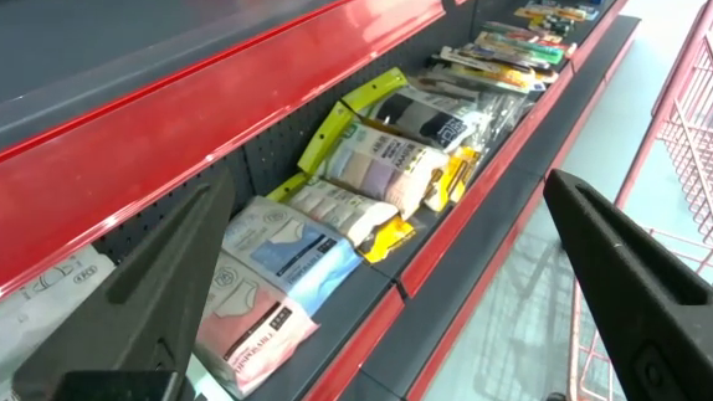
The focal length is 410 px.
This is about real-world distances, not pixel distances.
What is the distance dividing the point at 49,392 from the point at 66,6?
9.74 inches

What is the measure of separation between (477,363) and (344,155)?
648 millimetres

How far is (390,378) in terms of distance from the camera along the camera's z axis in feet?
2.883

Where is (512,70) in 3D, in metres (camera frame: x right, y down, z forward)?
(0.382, -0.320, 1.001)

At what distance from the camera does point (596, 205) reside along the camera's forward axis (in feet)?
0.357

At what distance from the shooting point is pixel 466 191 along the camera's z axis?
725 millimetres

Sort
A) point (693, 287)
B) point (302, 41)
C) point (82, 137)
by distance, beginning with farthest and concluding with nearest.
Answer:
1. point (302, 41)
2. point (82, 137)
3. point (693, 287)

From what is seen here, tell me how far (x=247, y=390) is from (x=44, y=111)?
404 millimetres

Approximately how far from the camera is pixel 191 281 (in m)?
0.098

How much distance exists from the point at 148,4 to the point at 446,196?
54.8 centimetres

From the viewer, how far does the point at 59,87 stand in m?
0.158

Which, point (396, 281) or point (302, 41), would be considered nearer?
point (302, 41)

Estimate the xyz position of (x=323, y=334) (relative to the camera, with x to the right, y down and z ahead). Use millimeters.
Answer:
(-43, 175, 537)

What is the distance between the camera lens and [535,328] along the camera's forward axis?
1.085 m

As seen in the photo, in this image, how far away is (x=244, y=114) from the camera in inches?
7.82

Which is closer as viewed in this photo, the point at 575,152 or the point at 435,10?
the point at 435,10

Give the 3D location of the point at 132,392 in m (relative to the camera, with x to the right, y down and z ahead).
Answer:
(-0.035, 0.030, 0.063)

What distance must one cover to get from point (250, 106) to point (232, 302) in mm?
390

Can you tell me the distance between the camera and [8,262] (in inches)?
5.61

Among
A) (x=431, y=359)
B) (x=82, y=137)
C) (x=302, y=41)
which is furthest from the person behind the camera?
(x=431, y=359)

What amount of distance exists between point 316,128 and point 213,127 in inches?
23.97

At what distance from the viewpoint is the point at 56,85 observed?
159 mm
